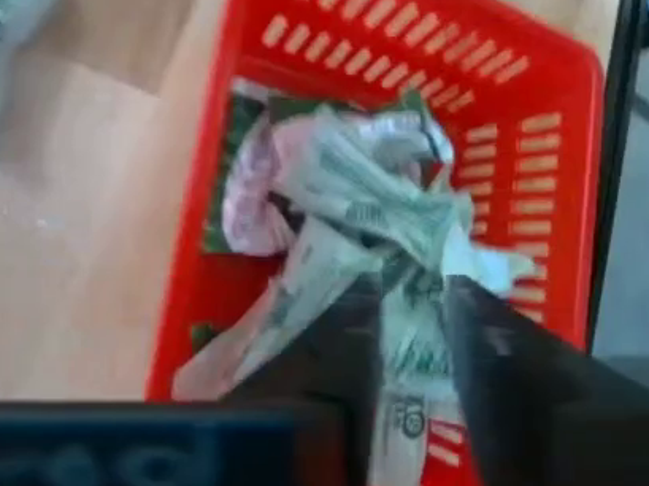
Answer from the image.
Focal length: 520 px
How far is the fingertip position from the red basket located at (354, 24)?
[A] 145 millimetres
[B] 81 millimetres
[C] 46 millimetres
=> B
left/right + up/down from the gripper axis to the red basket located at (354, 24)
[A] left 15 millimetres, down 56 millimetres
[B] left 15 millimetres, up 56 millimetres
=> B
